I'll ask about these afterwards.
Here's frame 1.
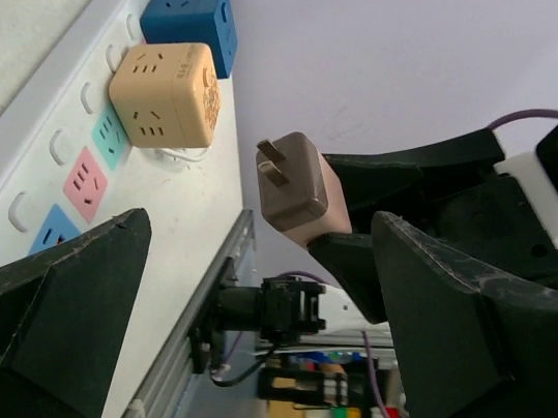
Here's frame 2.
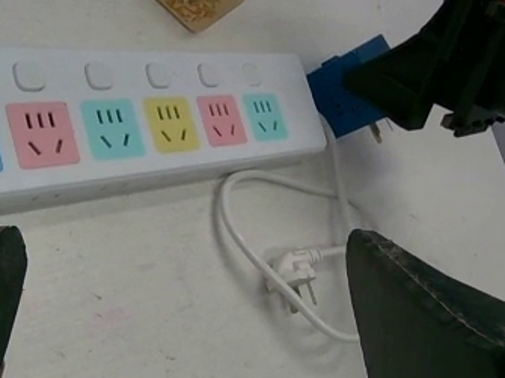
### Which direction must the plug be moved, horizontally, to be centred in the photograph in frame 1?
right

